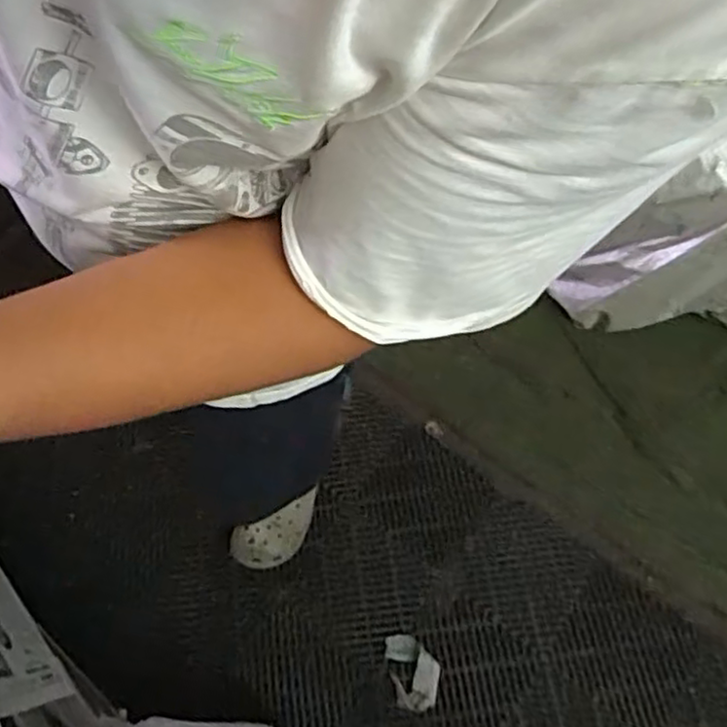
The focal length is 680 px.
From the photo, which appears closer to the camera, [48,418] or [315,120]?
[315,120]

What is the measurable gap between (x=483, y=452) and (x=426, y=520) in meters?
0.19

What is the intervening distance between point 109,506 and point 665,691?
1036 millimetres

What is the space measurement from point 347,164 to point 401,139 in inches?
1.27

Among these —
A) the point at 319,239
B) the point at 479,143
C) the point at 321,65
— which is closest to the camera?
the point at 321,65

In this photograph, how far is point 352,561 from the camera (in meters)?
1.35

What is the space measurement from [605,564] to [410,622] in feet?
1.29

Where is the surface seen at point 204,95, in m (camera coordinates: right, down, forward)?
(-0.059, -0.099, 0.231)

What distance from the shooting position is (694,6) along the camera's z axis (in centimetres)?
16.7

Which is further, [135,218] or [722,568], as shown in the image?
[722,568]

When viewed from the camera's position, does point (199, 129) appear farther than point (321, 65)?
Yes

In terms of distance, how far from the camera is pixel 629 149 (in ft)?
0.71

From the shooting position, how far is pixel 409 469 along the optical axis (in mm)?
1434

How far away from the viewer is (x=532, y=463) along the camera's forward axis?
1.50 m

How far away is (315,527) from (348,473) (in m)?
0.12

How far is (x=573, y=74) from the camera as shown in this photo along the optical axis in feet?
0.63

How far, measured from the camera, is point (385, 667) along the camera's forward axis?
1.28 meters

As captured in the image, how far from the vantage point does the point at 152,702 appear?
1236mm

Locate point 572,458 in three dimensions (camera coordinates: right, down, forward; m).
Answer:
(0.418, 0.177, 1.506)

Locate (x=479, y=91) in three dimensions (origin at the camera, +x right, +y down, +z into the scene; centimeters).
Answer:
(3.6, -8.7, 20.8)

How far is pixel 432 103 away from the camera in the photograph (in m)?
0.22

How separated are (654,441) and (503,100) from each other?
1440mm

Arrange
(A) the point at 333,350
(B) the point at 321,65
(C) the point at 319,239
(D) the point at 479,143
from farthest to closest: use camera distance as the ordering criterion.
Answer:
(A) the point at 333,350 > (C) the point at 319,239 > (D) the point at 479,143 > (B) the point at 321,65
